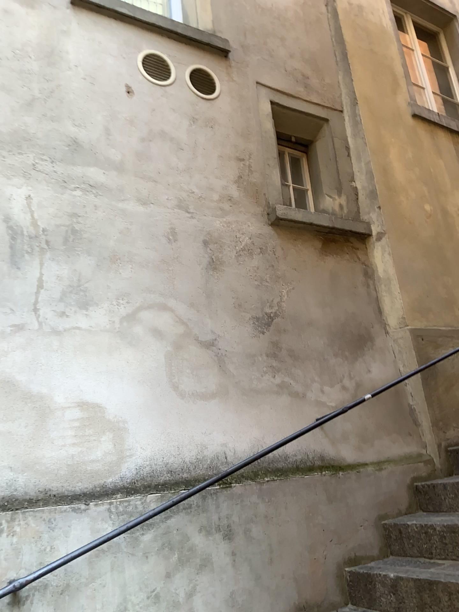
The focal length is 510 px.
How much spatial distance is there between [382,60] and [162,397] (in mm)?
3513

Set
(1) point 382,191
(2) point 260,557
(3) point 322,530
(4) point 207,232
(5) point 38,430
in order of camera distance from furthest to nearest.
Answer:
(1) point 382,191 → (4) point 207,232 → (3) point 322,530 → (2) point 260,557 → (5) point 38,430

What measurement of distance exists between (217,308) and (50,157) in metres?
1.18

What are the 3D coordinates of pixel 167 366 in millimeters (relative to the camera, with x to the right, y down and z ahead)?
(-315, 307, 2557)

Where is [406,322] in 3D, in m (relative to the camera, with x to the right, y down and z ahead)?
(1.16, 0.12, 3.37)

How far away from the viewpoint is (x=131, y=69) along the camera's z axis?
309 centimetres

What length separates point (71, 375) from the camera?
2297 millimetres

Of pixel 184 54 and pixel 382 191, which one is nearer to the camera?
pixel 184 54

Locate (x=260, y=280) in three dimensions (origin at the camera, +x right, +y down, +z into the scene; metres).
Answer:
(0.18, -0.15, 3.09)

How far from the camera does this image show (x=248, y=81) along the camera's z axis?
11.8 feet

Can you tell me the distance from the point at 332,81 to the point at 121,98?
187 cm

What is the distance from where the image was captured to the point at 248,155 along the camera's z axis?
3387 mm

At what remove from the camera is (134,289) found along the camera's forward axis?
265 cm

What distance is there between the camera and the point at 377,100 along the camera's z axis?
4.08 metres

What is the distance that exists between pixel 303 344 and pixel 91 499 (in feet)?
4.89

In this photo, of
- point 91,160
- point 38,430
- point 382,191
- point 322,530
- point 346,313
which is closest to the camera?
point 38,430

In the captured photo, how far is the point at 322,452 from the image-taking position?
107 inches

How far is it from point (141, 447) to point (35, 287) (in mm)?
888

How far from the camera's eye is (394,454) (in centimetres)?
291

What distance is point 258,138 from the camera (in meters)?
3.46

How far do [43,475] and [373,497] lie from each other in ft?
5.49

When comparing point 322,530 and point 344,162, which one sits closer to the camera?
point 322,530

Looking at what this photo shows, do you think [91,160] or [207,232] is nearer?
[91,160]
